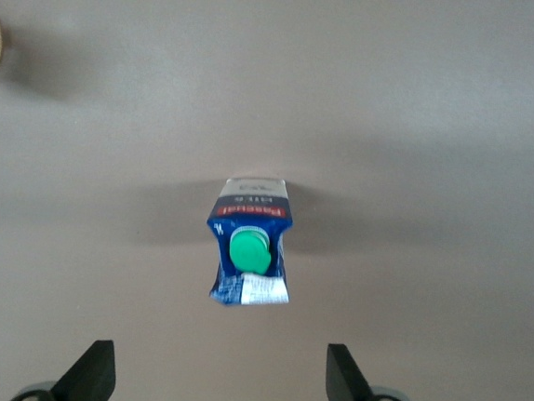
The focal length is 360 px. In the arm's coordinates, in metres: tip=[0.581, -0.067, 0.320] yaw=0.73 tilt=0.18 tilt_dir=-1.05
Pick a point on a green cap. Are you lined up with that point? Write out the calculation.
Green cap: pixel (247, 250)
Spot straight below the gripper: (236, 263)
Error right in the picture: about 0.009 m
Error up in the picture: about 0.010 m
Picture right, in the arm's axes = (cos(yaw), sin(yaw)) = (cos(0.73), sin(0.73)) = (0.745, 0.667)
Picture up, in the arm's axes = (-sin(yaw), cos(yaw)) = (-0.667, 0.745)
Move = error right * picture right + error up * picture up = 0.009 * (0.745, 0.667) + 0.010 * (-0.667, 0.745) = (0.000, 0.013) m
Goal = tip + move = (0.581, -0.067) + (0.000, 0.013) = (0.581, -0.054) m
Distance to move = sqrt(0.000^2 + 0.013^2) = 0.013 m
Lined up (within 0.02 m)? 0.013 < 0.02, so yes
